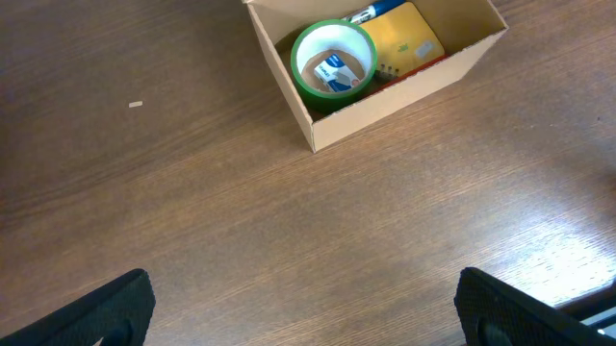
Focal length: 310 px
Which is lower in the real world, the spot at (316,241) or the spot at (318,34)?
The spot at (316,241).
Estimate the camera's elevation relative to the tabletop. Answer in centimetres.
About 35.3 cm.
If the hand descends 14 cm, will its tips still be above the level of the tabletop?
Yes.
